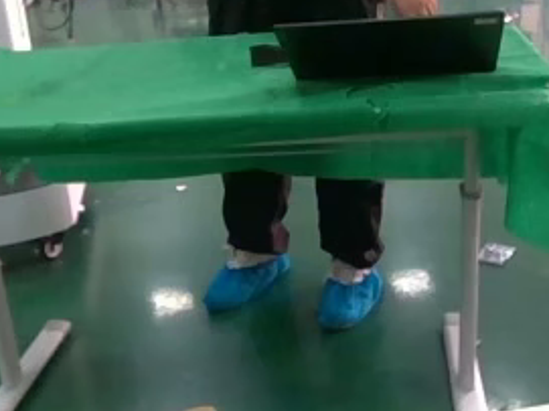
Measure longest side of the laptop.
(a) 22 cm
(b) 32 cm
b
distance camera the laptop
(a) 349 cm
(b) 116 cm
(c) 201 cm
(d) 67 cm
b
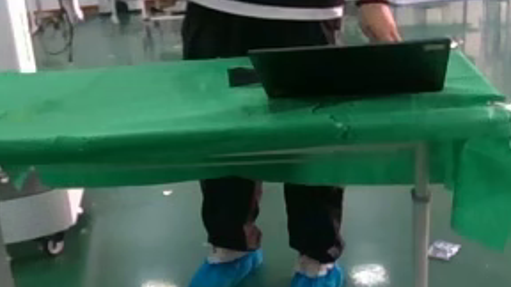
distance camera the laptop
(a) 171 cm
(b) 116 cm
b
